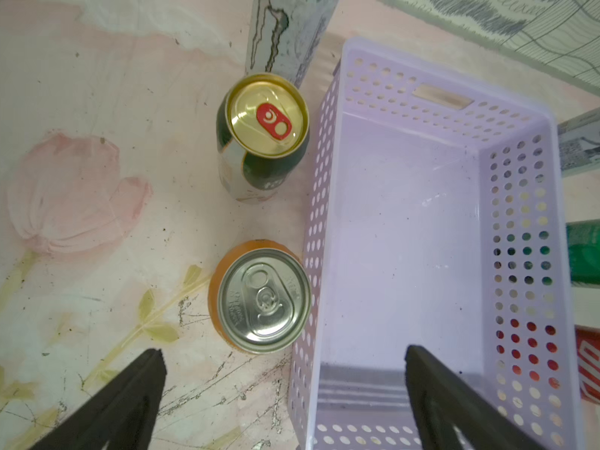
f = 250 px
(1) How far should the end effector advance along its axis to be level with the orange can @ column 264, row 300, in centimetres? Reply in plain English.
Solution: Depth-wise, along the approach, the orange can @ column 264, row 300 lies in front of the fingers by 4.8 cm.
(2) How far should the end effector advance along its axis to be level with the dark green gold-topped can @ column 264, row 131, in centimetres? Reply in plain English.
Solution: Depth-wise, along the approach, the dark green gold-topped can @ column 264, row 131 lies in front of the fingers by 10.4 cm.
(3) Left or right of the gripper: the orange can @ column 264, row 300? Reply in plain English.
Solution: Relative to my fingers, the orange can @ column 264, row 300 is on my left.
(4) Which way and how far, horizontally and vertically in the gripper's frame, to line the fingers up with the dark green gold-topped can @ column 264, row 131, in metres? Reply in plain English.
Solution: Aligning the claw with the dark green gold-topped can @ column 264, row 131 in the end effector's frame takes 0.012 m to the left and 0.062 m up.
